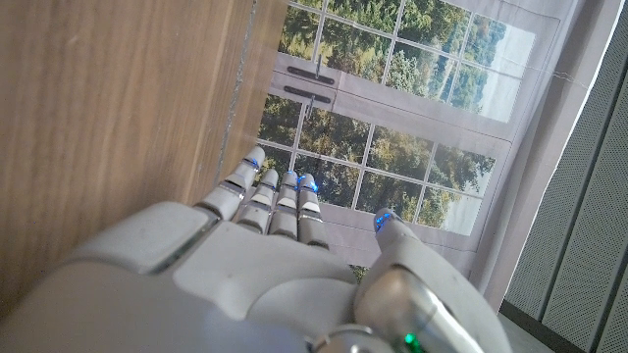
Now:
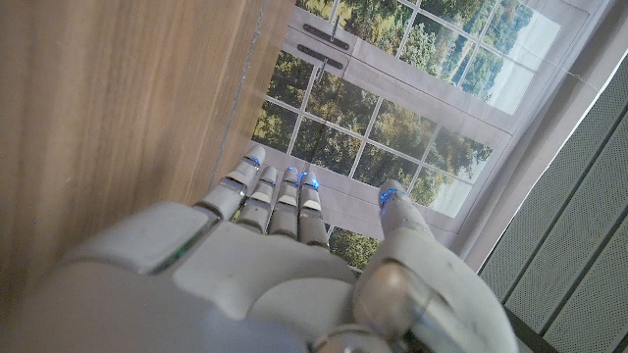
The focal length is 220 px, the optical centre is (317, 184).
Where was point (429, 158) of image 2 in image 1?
[431, 177]
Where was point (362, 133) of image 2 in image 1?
[359, 162]
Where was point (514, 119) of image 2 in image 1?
[510, 126]
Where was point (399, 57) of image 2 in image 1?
[385, 84]
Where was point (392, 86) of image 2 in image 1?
[382, 112]
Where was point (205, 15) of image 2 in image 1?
[174, 69]
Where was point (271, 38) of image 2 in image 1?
[256, 84]
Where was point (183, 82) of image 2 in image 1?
[153, 143]
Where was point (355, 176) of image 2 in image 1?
[358, 207]
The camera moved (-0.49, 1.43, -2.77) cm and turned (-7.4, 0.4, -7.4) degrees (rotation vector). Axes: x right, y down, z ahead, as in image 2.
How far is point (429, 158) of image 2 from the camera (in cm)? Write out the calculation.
In image 1: (431, 177)
Lens distortion: small
Without the rotation = (431, 177) rotated by (7.4, -0.4, 7.4) degrees = (432, 163)
Shift in y = 163 − 158 = 5 px, too small to triangulate
Depth by eye ≈ 67.1 cm
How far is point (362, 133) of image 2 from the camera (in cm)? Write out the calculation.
In image 1: (359, 162)
Lens distortion: small
Without the rotation = (359, 162) rotated by (7.4, -0.4, 7.4) degrees = (363, 139)
Shift in y = 139 − 133 = 6 px, too small to triangulate
Depth by eye ≈ 63.2 cm
